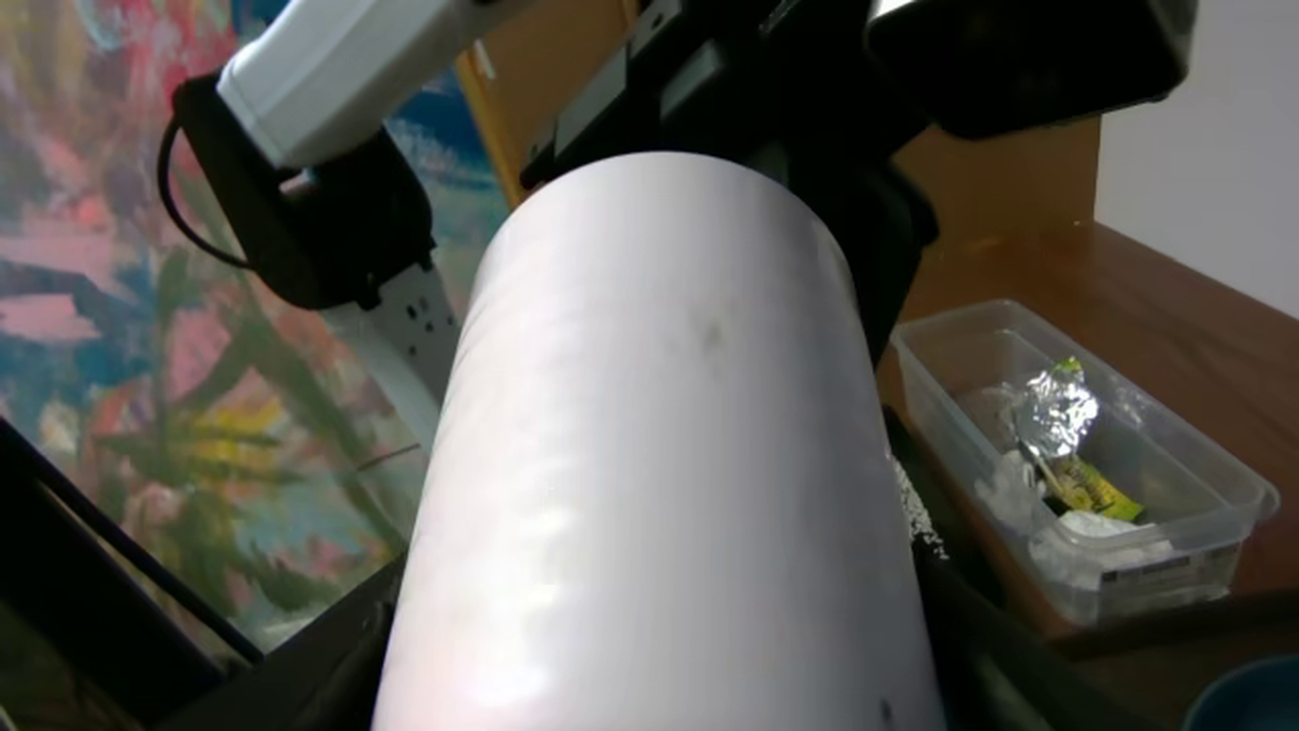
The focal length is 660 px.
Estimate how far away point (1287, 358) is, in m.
0.634
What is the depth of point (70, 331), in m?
1.065
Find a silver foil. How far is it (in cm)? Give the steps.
Position in the image: (1058, 409)
Opposite edges: (1037, 376), (1075, 452)
Size in pixels = √((1075 − 1037)² + (452 − 376)²) = 85 px
True size ≈ 7.1 cm
Distance from the camera = focal length × true size ÷ size in pixels = 660 × 7.1 ÷ 85 = 55.1 cm
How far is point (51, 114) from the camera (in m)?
0.897
